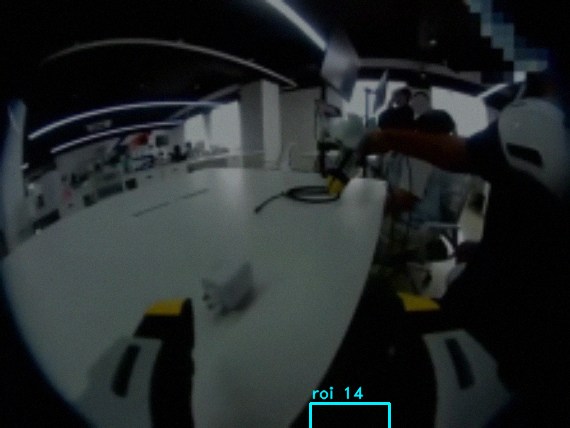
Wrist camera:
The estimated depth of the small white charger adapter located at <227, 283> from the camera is 16.1 cm.
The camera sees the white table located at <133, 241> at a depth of 29.7 cm.
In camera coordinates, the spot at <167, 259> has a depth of 25.1 cm.
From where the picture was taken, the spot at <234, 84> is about 386.6 cm away.
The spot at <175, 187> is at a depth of 75.9 cm.
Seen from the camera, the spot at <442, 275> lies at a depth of 111.7 cm.
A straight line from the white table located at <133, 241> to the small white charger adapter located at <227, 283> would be 30.4 cm long.
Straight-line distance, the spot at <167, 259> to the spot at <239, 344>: 19.5 cm.
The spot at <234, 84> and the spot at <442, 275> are 541.9 cm apart.
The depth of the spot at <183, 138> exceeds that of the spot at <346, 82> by 488.6 cm.
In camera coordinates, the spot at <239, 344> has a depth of 13.2 cm.
